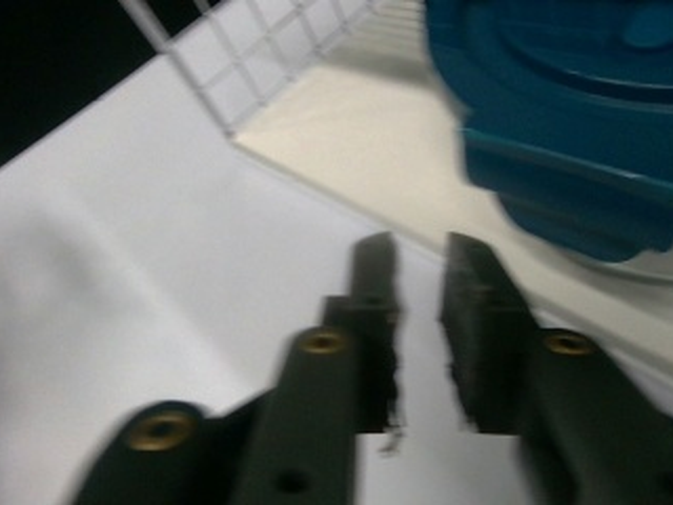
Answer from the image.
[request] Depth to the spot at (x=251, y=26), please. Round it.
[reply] 0.39 meters
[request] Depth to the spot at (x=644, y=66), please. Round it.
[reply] 0.09 meters
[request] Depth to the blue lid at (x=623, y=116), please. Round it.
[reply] 0.09 meters
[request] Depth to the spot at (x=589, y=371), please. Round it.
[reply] 0.06 meters
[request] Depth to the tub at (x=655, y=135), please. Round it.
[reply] 0.08 meters
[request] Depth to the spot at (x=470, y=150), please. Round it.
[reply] 0.10 meters
